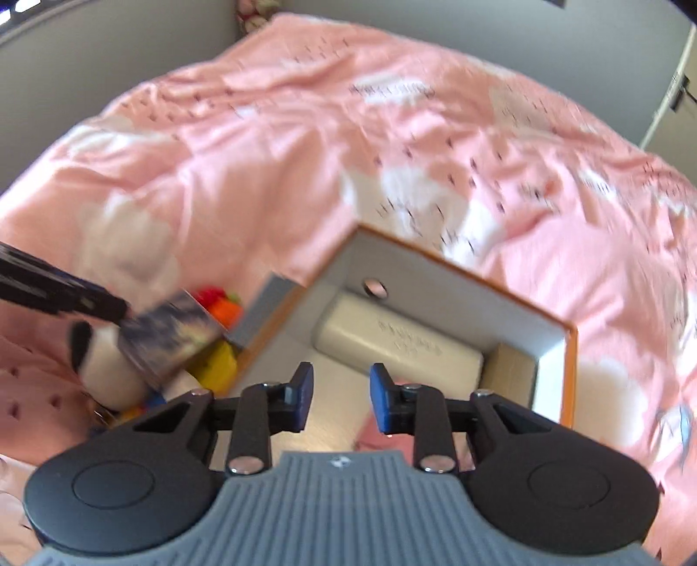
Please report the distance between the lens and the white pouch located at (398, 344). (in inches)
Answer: 11.6 in.
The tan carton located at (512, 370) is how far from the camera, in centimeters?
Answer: 25.6 cm.
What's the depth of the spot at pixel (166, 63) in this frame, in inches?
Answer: 46.5 in.
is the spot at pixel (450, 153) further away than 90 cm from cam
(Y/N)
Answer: N.
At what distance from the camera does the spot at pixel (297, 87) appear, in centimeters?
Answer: 56.7 cm.
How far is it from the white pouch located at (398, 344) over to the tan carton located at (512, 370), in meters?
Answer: 0.109 m.
